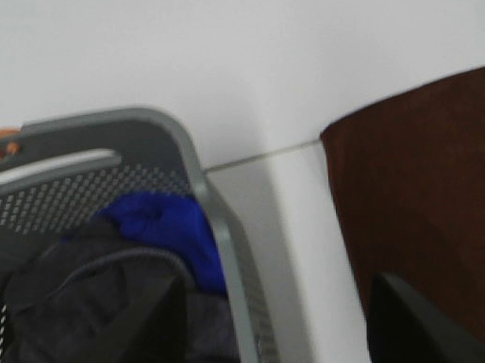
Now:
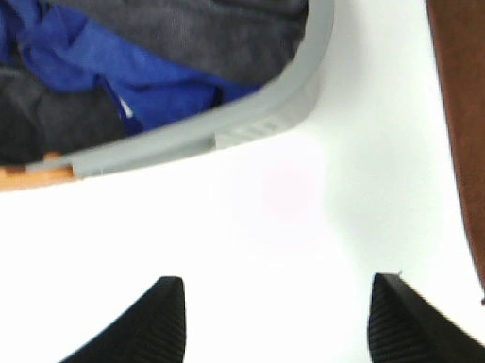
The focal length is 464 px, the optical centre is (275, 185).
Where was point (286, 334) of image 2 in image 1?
out of view
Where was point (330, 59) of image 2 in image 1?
out of view
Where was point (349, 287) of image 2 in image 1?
out of view
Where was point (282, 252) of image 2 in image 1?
out of view
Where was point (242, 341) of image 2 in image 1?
out of view
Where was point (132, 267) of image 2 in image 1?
out of view
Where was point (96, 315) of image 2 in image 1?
out of view
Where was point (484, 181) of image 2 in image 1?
out of view
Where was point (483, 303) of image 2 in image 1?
out of view
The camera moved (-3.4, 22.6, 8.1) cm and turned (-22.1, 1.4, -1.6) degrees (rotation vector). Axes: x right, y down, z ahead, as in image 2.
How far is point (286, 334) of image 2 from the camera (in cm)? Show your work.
Match in image 1: out of view, so can't triangulate
Depth by eye ≈ 37.7 cm
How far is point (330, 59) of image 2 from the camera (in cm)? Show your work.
Match in image 1: out of view, so can't triangulate
Depth by eye ≈ 37.2 cm
